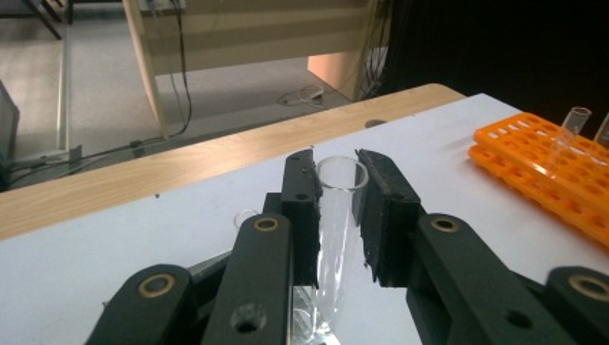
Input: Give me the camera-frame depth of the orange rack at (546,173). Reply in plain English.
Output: The camera sees the orange rack at (546,173) at a depth of 13.2 in.
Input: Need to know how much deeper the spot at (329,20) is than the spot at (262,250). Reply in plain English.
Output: The depth offset of the spot at (329,20) relative to the spot at (262,250) is 61.6 in.
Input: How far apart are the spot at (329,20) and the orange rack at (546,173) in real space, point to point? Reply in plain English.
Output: The distance of the spot at (329,20) from the orange rack at (546,173) is about 60.0 in.
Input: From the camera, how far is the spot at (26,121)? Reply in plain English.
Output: In this image, the depth of the spot at (26,121) is roughly 63.4 in.
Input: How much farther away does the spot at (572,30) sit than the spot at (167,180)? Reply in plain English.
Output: How much farther the spot at (572,30) is than the spot at (167,180) from the camera: 21.8 in.
